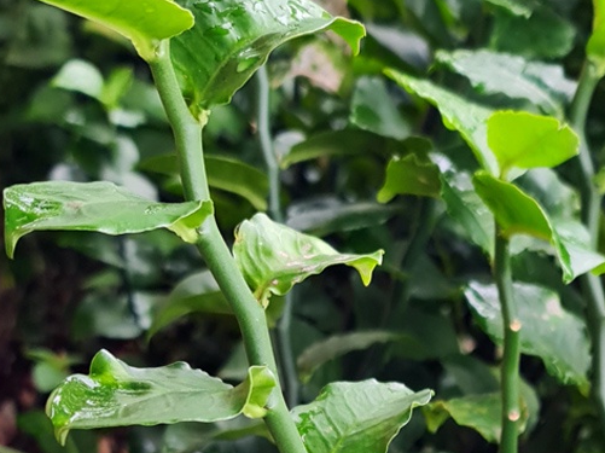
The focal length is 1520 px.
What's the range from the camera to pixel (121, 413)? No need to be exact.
0.45 meters
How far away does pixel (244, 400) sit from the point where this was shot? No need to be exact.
0.45 meters
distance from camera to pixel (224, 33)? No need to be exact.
0.48 meters
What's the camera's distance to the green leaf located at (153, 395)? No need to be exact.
0.46 meters
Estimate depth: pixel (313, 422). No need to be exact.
0.50 meters
